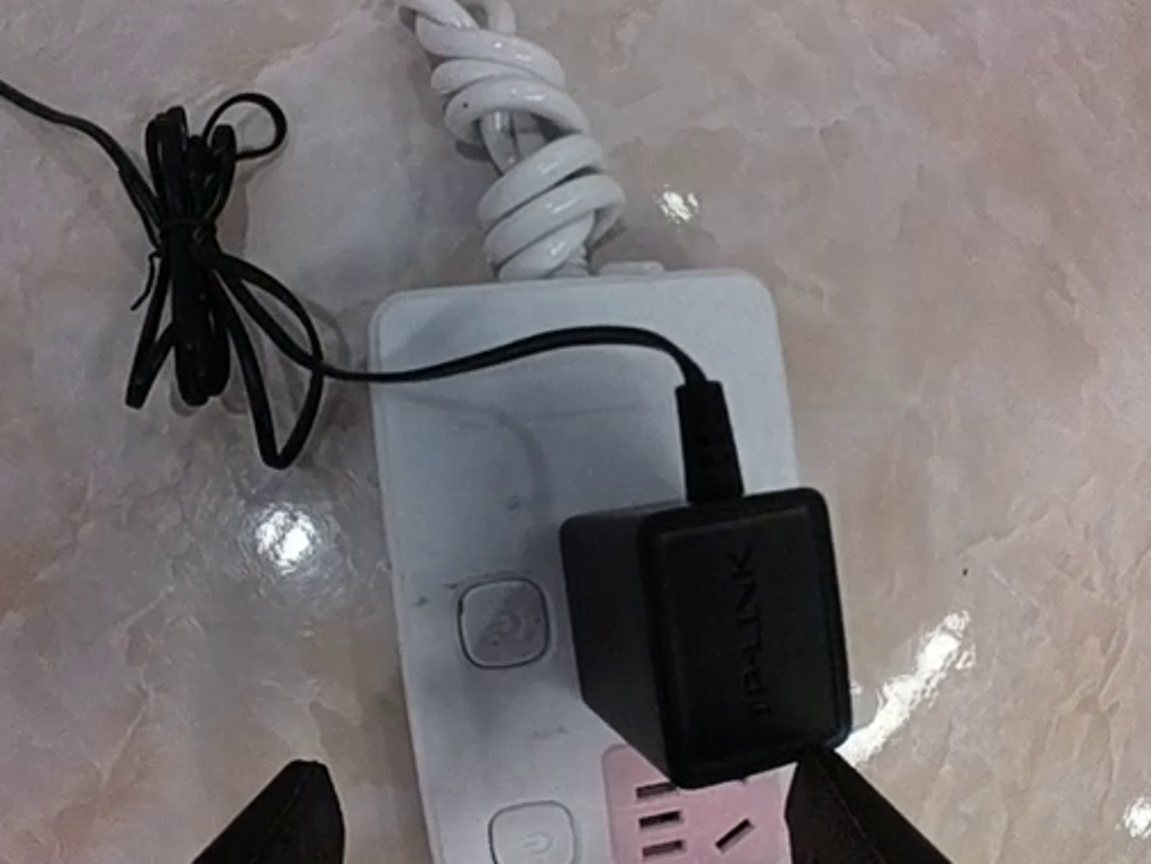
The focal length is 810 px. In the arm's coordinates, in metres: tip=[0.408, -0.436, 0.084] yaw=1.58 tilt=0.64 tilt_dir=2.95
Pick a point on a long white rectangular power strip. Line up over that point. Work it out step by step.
Long white rectangular power strip: at (561, 840)
Where the gripper would land: (527, 727)
Error right in the picture ≈ 0.006 m
Error up in the picture ≈ -0.023 m
Picture right, in the arm's axes = (cos(yaw), sin(yaw)) = (cos(1.58), sin(1.58)) = (-0.009, 1.000)
Picture up, in the arm's axes = (-sin(yaw), cos(yaw)) = (-1.000, -0.009)
Move = error right × picture right + error up × picture up = 0.006 × (-0.009, 1.000) + (-0.023) × (-1.000, -0.009) = (0.023, 0.006) m
New position = tip + move = (0.408, -0.436) + (0.023, 0.006) = (0.431, -0.430) m
Length of the move = √(0.023² + 0.006²) = 0.024 m
Already lined up (within 0.02 m)? 0.024 ≥ 0.02, so no
